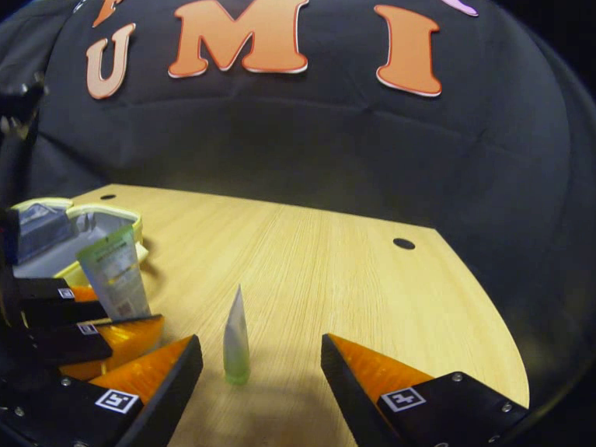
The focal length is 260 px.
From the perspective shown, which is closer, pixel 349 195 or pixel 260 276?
pixel 260 276

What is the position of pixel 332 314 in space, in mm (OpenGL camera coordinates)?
(50, -137, -313)

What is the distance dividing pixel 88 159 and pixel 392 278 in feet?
3.486

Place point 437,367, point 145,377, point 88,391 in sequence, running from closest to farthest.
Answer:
1. point 88,391
2. point 145,377
3. point 437,367

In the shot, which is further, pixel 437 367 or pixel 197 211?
pixel 197 211

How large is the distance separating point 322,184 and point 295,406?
563 millimetres

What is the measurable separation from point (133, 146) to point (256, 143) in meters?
0.423

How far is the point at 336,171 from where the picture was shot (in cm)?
61.5

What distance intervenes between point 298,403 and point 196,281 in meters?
0.245

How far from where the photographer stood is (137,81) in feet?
1.675

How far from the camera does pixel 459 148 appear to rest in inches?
20.36

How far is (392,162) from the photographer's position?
1.891ft

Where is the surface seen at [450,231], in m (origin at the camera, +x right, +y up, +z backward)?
(0.460, -0.020, -0.647)

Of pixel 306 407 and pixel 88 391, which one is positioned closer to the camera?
pixel 88 391

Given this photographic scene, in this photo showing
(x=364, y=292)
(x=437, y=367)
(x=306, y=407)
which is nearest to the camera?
(x=306, y=407)

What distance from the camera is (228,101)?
54.2cm

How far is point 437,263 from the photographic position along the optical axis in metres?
0.473

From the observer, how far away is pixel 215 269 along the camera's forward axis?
37.6cm

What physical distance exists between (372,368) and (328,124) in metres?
0.568

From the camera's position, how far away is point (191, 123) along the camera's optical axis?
585mm

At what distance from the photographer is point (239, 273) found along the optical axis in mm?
376

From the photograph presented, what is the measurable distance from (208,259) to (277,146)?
1.203ft

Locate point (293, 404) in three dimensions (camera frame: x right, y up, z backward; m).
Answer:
(0.004, -0.195, -0.179)
